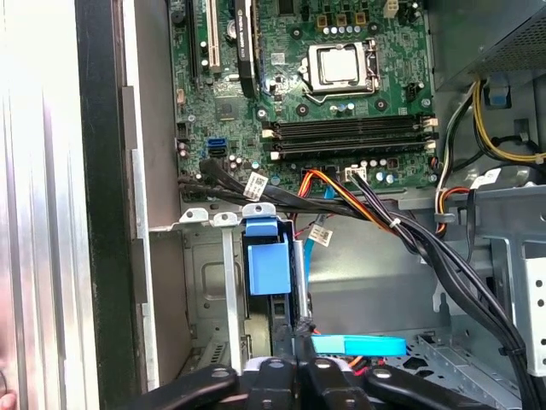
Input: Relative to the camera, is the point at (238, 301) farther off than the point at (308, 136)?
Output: No
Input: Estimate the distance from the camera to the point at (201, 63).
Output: 31.4 centimetres
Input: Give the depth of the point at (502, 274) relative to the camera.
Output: 31.1 centimetres
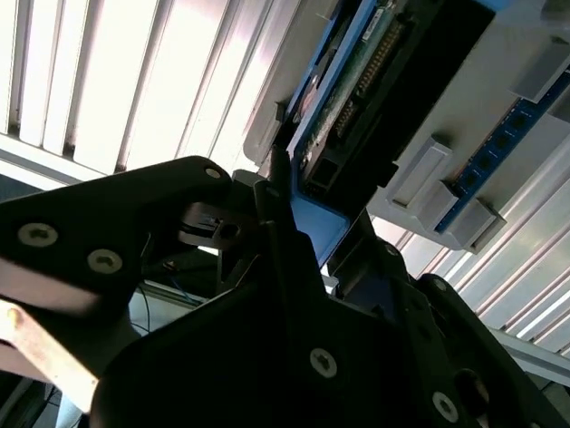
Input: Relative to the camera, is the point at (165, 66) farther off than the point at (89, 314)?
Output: Yes
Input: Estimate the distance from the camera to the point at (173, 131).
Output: 26.5 centimetres
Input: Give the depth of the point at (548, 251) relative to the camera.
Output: 31.5 centimetres
